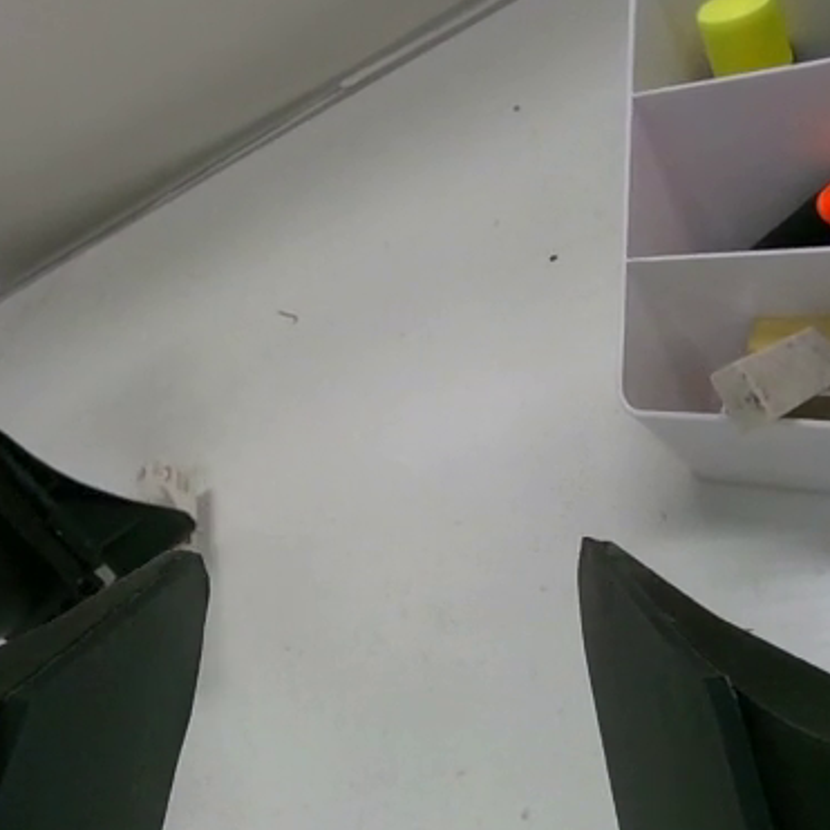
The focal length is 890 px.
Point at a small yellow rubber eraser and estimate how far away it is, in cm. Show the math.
Position in the image: (743, 19)
Opposite edges: (703, 39), (784, 21)
Span in the image = √((784 - 703)² + (39 - 21)²) = 83 px
Real span ≈ 2.6 cm
Depth = focal length × real span / span in the image = 890 × 2.6 / 83 = 27.9 cm
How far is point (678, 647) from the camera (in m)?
0.096
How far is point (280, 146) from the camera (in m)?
0.627
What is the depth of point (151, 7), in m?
0.587
